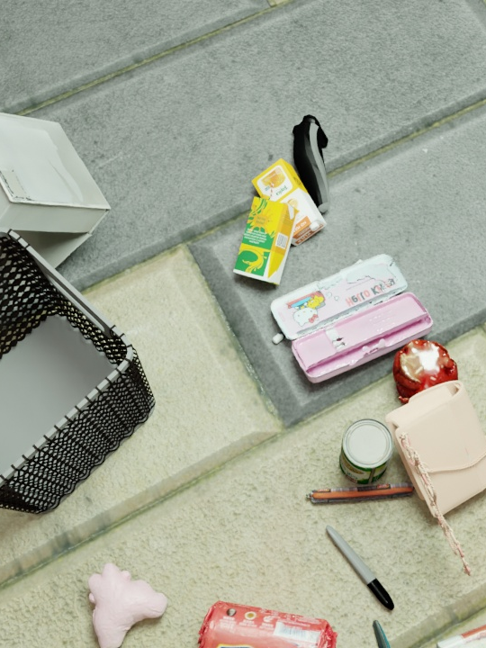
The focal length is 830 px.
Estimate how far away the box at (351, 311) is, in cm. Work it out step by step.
Edge pixels: (292, 353), (416, 296)
Actual size ≈ 19.7 cm
Size in pixels = √((416 − 292)² + (353 − 296)²) = 136 px
Distance from the camera = focal length × actual size / size in pixels = 830 × 19.7 / 136 = 120.2 cm
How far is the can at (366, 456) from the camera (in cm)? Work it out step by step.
Edge pixels: (366, 418), (366, 484)
Actual size ≈ 8.8 cm
Size in pixels = 484 − 418 = 66 px
Distance from the camera = focal length × actual size / size in pixels = 830 × 8.8 / 66 = 110.7 cm
